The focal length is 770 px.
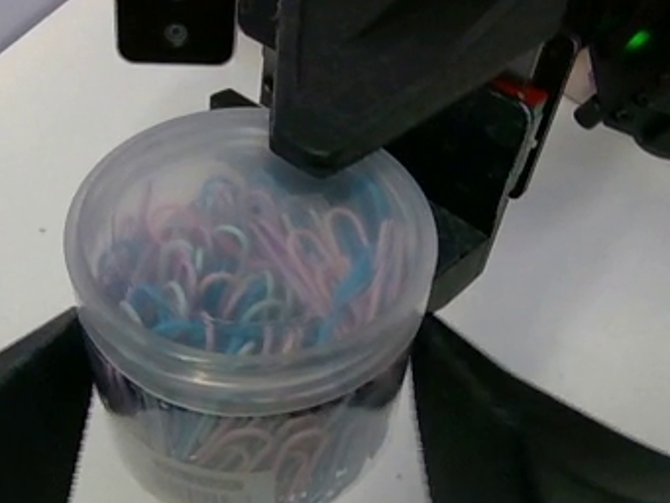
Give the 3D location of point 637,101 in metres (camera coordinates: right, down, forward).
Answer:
(0.106, -0.053, 0.277)

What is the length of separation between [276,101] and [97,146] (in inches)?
16.35

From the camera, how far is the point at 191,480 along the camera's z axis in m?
0.132

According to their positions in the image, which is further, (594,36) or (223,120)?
(594,36)

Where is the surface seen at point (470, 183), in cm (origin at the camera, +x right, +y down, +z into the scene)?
(3.6, -1.8, 21.0)

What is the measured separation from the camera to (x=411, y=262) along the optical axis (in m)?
0.127

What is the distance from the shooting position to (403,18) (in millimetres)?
163

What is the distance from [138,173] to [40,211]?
1.309 feet

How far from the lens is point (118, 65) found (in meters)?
0.564

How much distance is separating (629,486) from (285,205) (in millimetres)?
74

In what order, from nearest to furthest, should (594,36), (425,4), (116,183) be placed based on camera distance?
(116,183)
(425,4)
(594,36)

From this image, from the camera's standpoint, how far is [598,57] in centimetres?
28.8

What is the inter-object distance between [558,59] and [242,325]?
12.9 centimetres

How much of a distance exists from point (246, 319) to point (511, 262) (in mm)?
388

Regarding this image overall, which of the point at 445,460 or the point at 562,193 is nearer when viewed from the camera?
the point at 445,460

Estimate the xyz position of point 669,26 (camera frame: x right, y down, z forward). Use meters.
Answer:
(0.112, -0.076, 0.265)

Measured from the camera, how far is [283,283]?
0.396 feet

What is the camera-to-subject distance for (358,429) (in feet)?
0.434

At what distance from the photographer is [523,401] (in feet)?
0.331

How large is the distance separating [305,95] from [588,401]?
0.350 metres

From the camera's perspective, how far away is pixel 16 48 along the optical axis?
57.1 centimetres

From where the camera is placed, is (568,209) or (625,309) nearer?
(625,309)

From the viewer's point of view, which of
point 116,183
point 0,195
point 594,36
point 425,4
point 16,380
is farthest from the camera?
point 0,195
